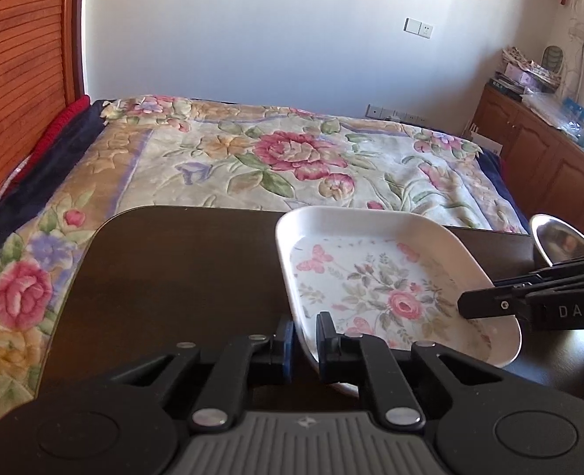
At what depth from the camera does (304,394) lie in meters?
0.156

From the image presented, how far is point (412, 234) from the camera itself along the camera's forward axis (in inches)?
9.38

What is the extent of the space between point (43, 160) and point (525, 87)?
2.212 metres

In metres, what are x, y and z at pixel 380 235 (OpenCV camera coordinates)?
(0.065, -0.001, 0.234)

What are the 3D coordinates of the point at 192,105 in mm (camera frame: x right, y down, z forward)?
(-351, -462, 1045)

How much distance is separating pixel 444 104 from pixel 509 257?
1.921 meters

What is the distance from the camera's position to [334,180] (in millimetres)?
825

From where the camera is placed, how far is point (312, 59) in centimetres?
162.2

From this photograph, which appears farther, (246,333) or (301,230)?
(301,230)

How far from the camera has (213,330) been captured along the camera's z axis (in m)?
0.177

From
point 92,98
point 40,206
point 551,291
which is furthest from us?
point 92,98

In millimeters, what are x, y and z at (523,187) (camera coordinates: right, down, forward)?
(1250, -285, 1446)

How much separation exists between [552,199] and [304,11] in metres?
1.596

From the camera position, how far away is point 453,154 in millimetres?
1095

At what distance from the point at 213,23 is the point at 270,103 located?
0.591 m

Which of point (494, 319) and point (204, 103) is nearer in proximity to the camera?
point (494, 319)

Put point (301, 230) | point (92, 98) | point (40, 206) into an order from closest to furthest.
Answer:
point (301, 230) < point (40, 206) < point (92, 98)

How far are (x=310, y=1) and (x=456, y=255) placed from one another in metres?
1.723

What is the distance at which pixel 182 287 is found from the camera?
7.67 inches

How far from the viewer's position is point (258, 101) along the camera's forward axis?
1.768 m

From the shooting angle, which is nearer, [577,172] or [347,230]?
[347,230]

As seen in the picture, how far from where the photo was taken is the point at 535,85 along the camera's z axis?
1395 millimetres

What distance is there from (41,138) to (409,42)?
5.968 feet
